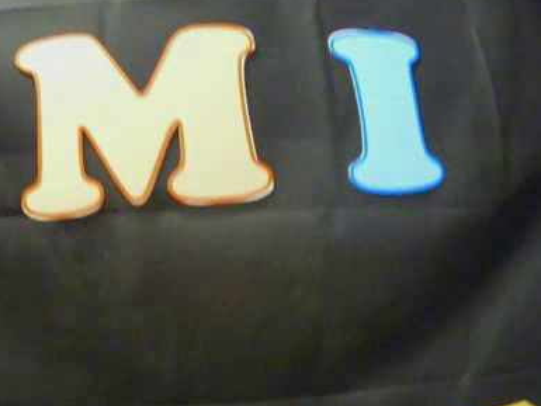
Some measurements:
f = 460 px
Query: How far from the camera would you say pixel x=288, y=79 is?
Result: about 69.2cm
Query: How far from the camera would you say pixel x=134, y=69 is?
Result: about 65.1cm
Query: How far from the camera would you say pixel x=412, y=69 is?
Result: about 73.4cm
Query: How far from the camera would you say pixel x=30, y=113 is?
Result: about 61.5cm
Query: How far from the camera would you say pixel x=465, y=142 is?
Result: about 74.4cm
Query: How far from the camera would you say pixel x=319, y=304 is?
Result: about 68.5cm
